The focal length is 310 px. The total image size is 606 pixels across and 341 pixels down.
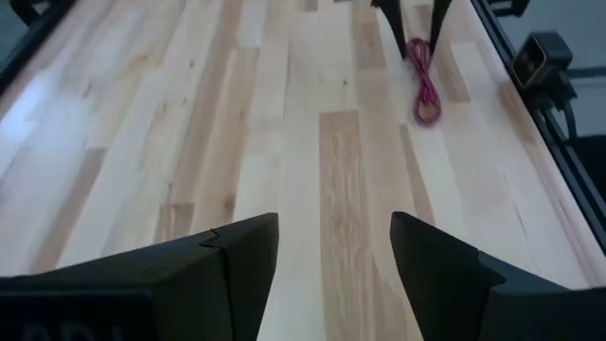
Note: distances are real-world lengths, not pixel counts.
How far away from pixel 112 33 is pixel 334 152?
477 mm

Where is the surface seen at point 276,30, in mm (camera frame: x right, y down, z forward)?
(-48, -227, 485)

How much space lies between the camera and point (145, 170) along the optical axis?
0.360 m

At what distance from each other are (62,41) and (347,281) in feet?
2.082

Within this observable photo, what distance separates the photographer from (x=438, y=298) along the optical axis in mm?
74

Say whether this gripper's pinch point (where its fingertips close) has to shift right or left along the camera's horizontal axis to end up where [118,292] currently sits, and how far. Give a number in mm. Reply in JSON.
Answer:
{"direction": "left", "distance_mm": 33}

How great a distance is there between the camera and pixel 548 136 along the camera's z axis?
1.065ft

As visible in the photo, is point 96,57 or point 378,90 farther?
point 96,57

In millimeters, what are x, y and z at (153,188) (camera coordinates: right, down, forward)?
(-172, 17, 344)

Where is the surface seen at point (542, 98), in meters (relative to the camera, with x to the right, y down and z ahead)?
(0.265, -0.084, 0.341)

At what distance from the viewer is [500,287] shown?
56mm

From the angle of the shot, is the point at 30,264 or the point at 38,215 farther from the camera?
the point at 38,215

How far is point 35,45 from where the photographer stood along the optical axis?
0.534 metres

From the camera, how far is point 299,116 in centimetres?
37.9

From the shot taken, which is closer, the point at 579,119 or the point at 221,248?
the point at 221,248

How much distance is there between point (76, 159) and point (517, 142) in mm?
519

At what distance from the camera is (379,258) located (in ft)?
0.908

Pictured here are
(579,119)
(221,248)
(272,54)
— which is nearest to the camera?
(221,248)

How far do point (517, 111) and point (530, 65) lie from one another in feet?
0.165

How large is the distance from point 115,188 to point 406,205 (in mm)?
323

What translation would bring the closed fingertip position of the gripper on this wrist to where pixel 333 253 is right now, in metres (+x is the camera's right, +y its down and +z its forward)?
(0.015, 0.055, 0.174)

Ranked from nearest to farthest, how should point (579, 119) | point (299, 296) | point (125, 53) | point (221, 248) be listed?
point (221, 248) < point (299, 296) < point (579, 119) < point (125, 53)

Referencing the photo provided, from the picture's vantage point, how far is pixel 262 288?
0.085 m

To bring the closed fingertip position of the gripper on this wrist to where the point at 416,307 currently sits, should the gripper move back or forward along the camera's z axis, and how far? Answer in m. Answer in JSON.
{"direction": "back", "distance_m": 0.022}

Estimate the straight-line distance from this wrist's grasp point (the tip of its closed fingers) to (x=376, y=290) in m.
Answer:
0.180

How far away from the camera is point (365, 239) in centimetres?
28.7

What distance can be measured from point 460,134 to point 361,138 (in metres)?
0.109
